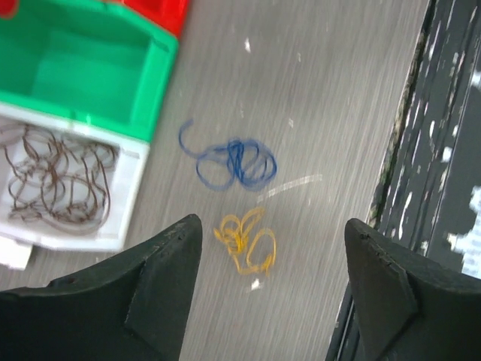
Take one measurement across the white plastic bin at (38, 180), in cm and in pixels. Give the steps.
Physical span ≈ 12.1 cm
Endpoints: (23, 241), (55, 117)
Apparent span = √((55 − 23)² + (241 − 117)²) = 128 px
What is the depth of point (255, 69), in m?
0.385
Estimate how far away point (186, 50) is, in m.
0.388
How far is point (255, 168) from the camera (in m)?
0.378
